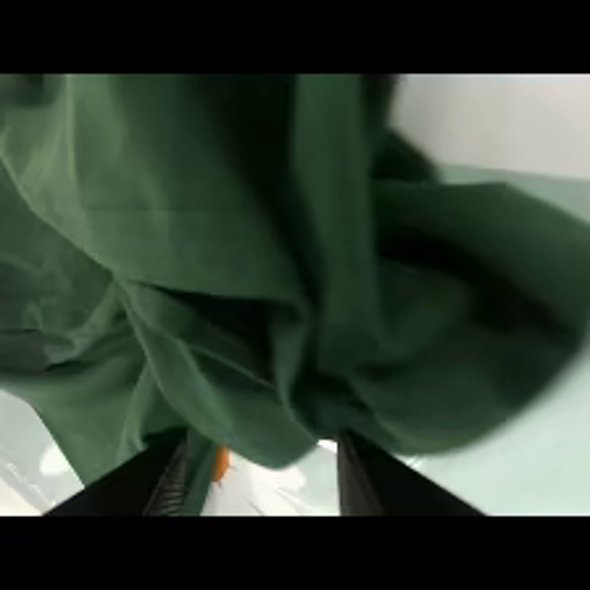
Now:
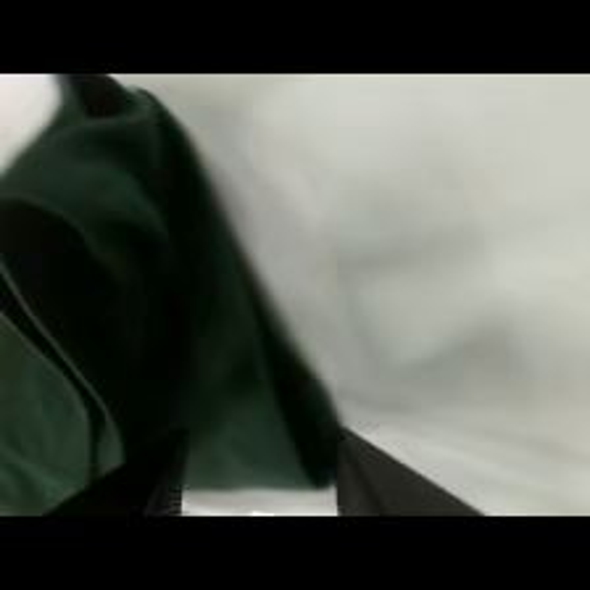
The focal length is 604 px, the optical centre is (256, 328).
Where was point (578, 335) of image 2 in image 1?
out of view
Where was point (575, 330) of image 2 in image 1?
out of view
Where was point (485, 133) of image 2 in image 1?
out of view
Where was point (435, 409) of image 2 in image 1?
out of view
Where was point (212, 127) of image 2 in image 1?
out of view
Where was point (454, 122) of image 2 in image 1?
out of view
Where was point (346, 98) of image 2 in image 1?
out of view
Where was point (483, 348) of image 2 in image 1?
out of view
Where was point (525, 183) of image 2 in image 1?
out of view
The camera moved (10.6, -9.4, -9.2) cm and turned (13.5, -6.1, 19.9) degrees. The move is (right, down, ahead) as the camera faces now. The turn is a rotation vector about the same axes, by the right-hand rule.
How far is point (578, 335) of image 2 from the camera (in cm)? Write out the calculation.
Same point in image 1: out of view, so can't triangulate
Depth: about 11.9 cm
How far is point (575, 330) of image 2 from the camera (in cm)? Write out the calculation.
Same point in image 1: out of view, so can't triangulate
Depth: about 11.9 cm
